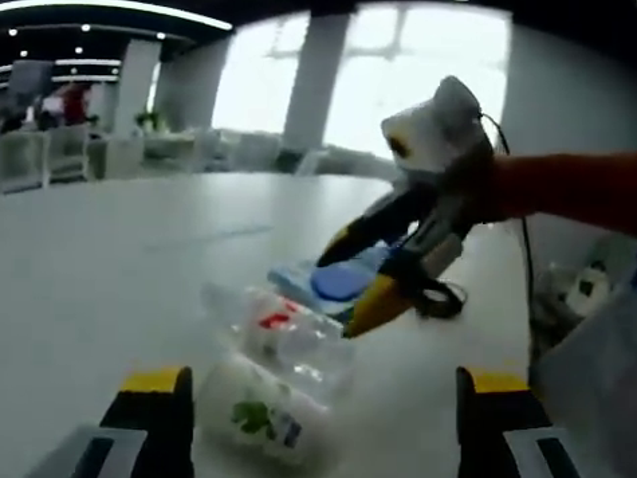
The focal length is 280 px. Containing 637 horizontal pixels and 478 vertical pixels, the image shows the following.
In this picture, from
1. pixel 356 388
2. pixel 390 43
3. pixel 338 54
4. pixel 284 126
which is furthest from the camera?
pixel 284 126

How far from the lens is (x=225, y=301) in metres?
0.34

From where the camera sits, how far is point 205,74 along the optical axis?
4.10 meters

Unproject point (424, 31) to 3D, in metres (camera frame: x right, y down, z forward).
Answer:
(1.018, -2.042, 2.102)

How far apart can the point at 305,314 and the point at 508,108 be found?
8.336ft

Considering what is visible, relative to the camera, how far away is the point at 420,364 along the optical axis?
0.30 meters

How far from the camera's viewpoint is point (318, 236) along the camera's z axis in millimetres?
641

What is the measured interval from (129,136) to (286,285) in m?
3.16

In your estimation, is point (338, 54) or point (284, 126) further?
point (284, 126)

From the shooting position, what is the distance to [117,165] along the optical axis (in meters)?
2.33

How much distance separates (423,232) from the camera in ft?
0.60

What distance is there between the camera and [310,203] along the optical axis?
93.4 cm

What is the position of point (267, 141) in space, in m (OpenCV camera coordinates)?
(-0.488, -0.934, 2.596)

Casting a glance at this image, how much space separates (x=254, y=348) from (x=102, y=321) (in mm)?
180

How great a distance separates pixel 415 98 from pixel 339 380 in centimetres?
268.5

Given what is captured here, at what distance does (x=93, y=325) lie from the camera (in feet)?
0.76

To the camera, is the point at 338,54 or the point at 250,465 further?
the point at 338,54

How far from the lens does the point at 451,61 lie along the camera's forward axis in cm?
203.4

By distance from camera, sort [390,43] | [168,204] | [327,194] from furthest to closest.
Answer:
[390,43]
[327,194]
[168,204]

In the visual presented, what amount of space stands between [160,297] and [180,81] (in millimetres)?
5811

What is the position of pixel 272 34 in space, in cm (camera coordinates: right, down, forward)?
(-64.6, -287.4, 321.2)

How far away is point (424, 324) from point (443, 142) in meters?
0.29

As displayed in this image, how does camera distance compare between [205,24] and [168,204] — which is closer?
[168,204]
